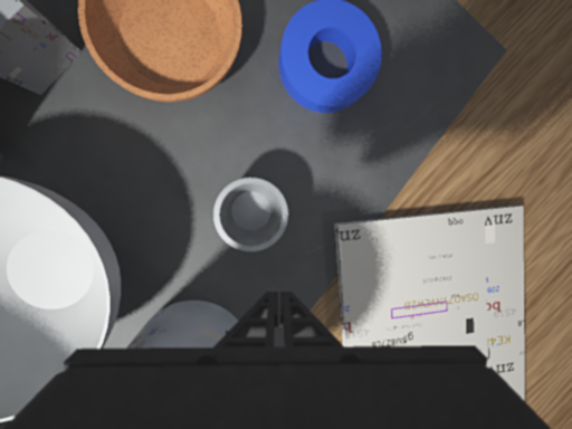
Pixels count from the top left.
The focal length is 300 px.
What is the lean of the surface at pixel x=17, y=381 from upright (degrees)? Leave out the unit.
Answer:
23
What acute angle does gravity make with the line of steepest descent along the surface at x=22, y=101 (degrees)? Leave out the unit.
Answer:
90
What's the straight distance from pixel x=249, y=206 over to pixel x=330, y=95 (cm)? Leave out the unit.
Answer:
9
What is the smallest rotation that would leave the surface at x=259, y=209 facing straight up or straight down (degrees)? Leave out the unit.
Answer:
0
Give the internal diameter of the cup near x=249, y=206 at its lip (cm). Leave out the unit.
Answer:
4
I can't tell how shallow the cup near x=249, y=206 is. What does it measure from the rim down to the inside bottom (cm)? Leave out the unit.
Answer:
3
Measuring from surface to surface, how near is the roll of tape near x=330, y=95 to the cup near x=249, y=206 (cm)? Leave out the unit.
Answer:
6
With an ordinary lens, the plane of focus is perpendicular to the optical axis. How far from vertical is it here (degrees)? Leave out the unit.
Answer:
82
